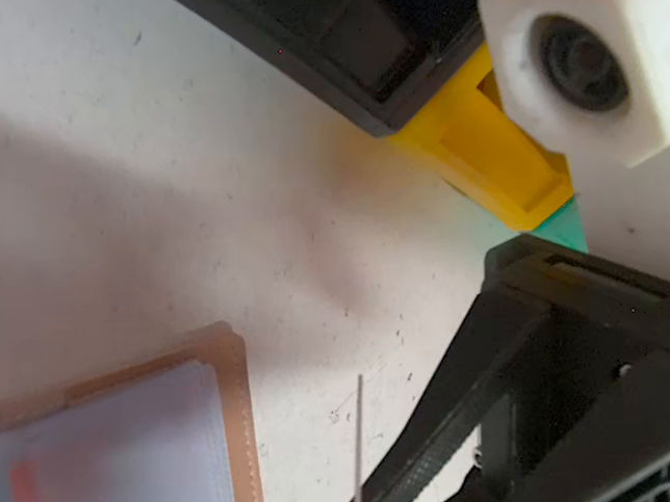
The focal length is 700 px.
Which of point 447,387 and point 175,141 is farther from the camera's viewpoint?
point 175,141

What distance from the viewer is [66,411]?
0.493ft

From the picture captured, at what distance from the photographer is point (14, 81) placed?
0.153 metres

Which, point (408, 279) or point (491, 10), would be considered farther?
point (408, 279)

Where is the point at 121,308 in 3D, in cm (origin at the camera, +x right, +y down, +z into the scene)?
(-5.2, 1.4, 17.1)

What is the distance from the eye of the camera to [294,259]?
229mm

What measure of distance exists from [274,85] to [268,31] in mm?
48

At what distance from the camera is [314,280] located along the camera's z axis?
236 millimetres

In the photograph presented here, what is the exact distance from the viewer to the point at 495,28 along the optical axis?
0.419 ft

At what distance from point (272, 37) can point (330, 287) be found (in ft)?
0.295

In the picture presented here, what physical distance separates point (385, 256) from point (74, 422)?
150 millimetres

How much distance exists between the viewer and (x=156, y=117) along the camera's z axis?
18.4 centimetres

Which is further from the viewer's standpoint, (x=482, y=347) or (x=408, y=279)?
(x=408, y=279)

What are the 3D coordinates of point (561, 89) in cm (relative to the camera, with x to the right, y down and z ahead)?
(4.1, -2.6, 13.1)

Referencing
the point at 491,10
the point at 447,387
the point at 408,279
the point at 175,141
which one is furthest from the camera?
the point at 408,279

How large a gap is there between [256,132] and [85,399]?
0.304ft

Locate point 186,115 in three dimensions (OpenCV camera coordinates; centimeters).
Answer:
(-3.9, -3.2, 19.2)

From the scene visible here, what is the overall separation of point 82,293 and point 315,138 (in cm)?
10.2

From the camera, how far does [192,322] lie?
190mm

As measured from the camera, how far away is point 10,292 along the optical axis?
14.9cm

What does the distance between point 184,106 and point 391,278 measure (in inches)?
4.54

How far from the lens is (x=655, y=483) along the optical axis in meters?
0.125

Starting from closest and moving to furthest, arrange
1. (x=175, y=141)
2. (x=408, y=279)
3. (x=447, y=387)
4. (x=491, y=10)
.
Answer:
(x=491, y=10), (x=447, y=387), (x=175, y=141), (x=408, y=279)
